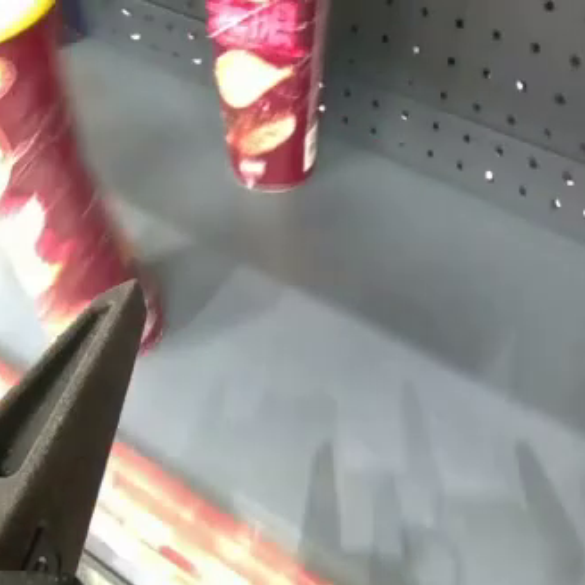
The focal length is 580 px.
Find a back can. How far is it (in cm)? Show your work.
Pixel: (266, 90)
Edges: (220, 96), (320, 96)
Apparent size = 320 - 220 = 100 px
Physical size ≈ 6.8 cm
Depth = focal length * physical size / apparent size = 580 * 6.8 / 100 = 39.4 cm
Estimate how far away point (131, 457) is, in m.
0.33
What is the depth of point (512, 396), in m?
0.36
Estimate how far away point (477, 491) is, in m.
0.33
